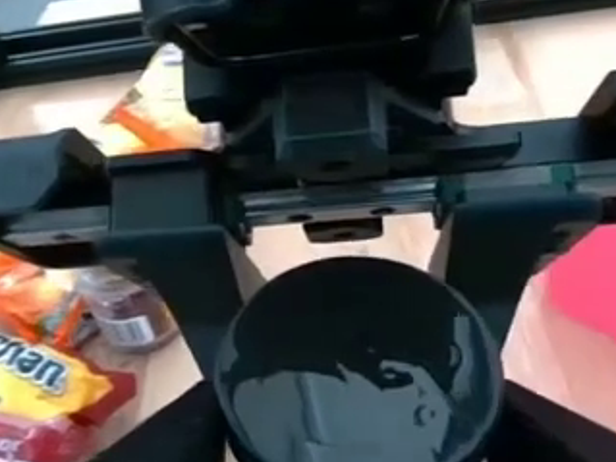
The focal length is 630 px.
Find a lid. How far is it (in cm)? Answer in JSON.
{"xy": [360, 377], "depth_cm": 9.5}
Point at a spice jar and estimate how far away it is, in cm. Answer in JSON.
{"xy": [128, 310], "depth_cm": 28.1}
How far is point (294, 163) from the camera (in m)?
0.121
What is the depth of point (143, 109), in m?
0.388
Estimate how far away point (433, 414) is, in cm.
9.1
